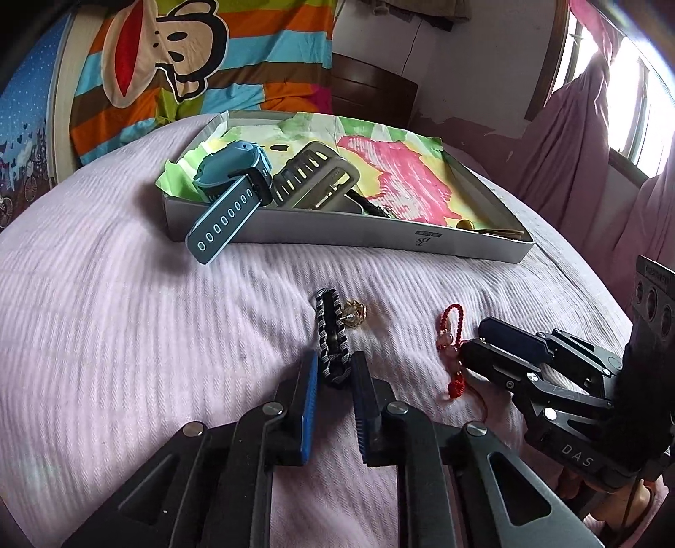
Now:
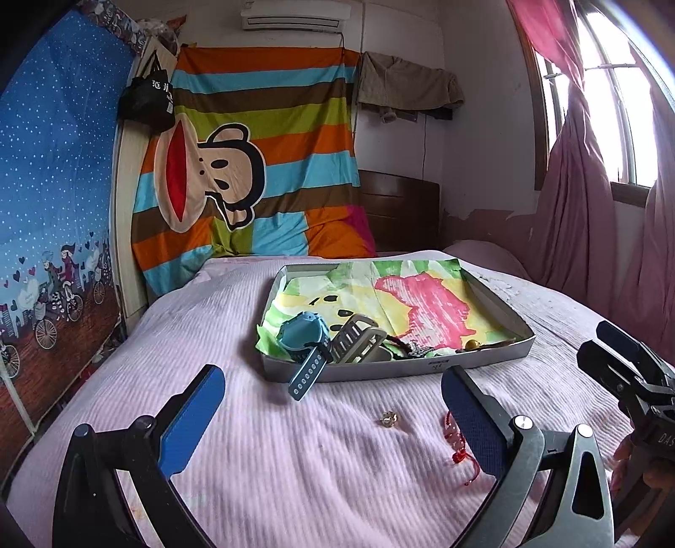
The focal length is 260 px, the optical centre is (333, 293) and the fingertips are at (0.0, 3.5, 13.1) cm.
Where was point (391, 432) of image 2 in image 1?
[355, 338]
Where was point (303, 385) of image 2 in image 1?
[215, 235]
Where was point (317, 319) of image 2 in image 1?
[255, 149]
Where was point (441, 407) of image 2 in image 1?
[431, 302]
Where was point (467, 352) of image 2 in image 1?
[466, 231]
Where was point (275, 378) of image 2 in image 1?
[181, 234]
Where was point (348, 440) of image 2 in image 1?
[285, 350]
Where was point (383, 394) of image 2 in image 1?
[346, 268]
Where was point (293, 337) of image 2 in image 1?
[216, 172]
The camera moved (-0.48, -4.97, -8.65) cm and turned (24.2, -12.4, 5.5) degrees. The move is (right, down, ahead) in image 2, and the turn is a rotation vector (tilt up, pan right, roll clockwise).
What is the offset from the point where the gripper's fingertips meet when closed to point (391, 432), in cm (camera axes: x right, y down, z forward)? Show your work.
Match in image 1: (355, 338)
Lens distortion: too large to triangulate
Depth ≈ 18.9 cm
Right of the camera ≈ 4.8 cm
Down from the camera ≈ 11.5 cm
Offset = (right, down, depth) - fingertips = (4.8, 11.5, 18.9) - (0.0, 3.5, 13.1) = (4.8, 8.0, 5.8) cm
Between the fingers? no
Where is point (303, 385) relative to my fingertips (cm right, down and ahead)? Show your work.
Match in image 1: (215, 235)
Lens distortion: too large to triangulate
Depth ≈ 20.7 cm
Right of the camera ≈ -2.6 cm
Down from the camera ≈ 7.6 cm
Offset = (right, down, depth) - fingertips = (-2.6, 7.6, 20.7) - (0.0, 3.5, 13.1) = (-2.6, 4.1, 7.6) cm
Between the fingers? no
